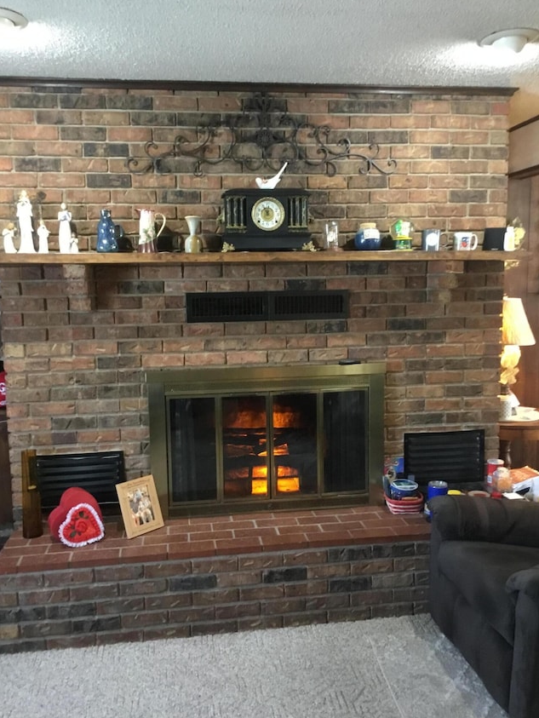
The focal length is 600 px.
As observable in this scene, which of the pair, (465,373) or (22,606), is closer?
(22,606)

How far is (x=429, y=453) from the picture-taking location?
10.1 feet

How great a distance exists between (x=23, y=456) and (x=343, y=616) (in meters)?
1.59

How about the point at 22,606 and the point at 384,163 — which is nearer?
the point at 22,606

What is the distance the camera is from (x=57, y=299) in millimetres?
2773

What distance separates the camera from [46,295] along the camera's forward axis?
2767 millimetres

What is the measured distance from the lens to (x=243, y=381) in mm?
2906

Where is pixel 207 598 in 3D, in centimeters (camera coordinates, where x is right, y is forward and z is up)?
(-27, 257, -103)

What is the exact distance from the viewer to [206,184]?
9.20 feet

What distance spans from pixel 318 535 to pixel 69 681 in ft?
3.77

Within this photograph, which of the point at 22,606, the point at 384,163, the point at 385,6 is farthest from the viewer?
the point at 384,163

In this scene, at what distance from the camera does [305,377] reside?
2941 mm

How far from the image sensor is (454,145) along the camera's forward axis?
2914mm

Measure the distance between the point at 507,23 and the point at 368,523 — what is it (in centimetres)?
212

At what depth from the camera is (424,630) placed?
8.38 feet

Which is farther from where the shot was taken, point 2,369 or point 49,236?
point 2,369

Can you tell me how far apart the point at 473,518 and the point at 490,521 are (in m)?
0.07

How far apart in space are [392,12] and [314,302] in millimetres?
1280

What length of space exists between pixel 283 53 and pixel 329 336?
127 centimetres

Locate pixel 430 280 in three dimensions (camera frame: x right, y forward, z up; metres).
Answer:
(0.79, 2.93, 0.38)

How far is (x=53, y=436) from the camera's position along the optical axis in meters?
2.83

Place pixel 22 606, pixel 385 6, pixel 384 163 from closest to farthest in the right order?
1. pixel 385 6
2. pixel 22 606
3. pixel 384 163

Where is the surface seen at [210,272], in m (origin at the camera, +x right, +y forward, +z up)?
(-0.28, 2.85, 0.41)
